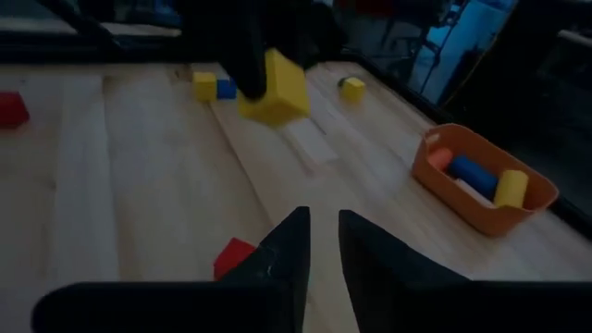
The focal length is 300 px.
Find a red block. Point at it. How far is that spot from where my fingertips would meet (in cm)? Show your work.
Where the fingertips would meet: at (328, 220), depth ≈ 10.9 cm
Red block: at (239, 249), depth ≈ 24.6 cm
Ahead = object depth - fingertip depth = 24.6 - 10.9 = 13.7 cm
Right of the fingertips ≈ -6.0 cm
Down from the fingertips ≈ 4.7 cm
Total distance = √(ahead² + right² + down²) = √(13.7² + (-6.0)² + 4.7²) = 15.7 cm
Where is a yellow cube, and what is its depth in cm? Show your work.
Location: (282, 106)
Edges: (261, 122), (299, 66)
Size in pixels = √((299 - 261)² + (122 - 66)²) = 68 px
Real size ≈ 3.9 cm
Depth = focal length × real size / size in pixels = 300 × 3.9 / 68 = 17.2 cm
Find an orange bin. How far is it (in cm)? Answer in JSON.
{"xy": [494, 221], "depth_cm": 34.5}
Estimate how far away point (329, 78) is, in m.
0.63
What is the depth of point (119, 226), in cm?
27.5
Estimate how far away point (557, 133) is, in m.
2.12
